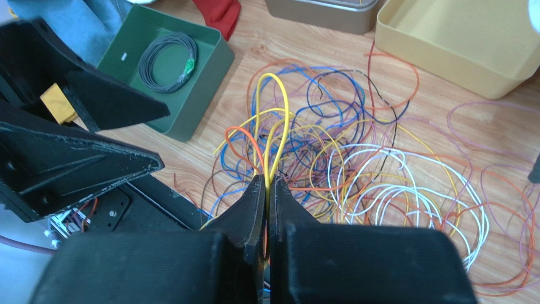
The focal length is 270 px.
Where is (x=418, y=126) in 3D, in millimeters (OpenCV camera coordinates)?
(202, -32, 361)

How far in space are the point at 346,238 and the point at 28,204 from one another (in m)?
0.199

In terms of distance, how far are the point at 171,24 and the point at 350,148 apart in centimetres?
38.1

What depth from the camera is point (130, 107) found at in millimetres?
248

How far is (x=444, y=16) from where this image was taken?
1.257ft

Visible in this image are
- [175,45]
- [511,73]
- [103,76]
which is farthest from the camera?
[175,45]

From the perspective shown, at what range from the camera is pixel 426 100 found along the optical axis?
0.366 metres

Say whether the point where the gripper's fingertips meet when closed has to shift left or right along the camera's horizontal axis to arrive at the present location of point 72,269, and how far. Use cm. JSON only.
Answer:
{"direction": "left", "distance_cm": 2.2}

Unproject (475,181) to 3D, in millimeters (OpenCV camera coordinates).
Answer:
(254, 37, 327)

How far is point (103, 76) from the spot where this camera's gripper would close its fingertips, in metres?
0.181

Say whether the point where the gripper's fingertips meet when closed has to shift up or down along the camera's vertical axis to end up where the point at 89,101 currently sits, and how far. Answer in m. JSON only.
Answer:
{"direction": "up", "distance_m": 0.061}

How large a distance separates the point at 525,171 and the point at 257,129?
33.5 centimetres

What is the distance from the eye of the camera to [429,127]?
14.03 inches

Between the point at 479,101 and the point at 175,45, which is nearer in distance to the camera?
the point at 479,101

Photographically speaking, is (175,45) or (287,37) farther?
(175,45)

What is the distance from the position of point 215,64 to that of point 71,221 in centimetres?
38.2

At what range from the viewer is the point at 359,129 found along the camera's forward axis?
38.1 centimetres

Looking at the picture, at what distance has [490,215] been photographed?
315 millimetres

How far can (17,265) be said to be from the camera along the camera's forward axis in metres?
0.493

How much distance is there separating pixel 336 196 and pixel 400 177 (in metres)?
0.086

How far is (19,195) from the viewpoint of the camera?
0.156 metres

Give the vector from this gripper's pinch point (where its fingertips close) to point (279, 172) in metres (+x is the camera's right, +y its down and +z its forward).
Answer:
(0.019, 0.014, 0.246)

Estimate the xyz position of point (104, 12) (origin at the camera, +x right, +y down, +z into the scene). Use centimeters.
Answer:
(-30.7, -26.2, 51.0)

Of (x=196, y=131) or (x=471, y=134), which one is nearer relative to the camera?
(x=471, y=134)

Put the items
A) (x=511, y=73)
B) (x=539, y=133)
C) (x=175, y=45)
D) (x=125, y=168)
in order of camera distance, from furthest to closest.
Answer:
(x=175, y=45) → (x=511, y=73) → (x=539, y=133) → (x=125, y=168)

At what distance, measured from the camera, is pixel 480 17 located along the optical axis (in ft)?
1.213

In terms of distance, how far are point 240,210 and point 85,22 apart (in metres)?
0.542
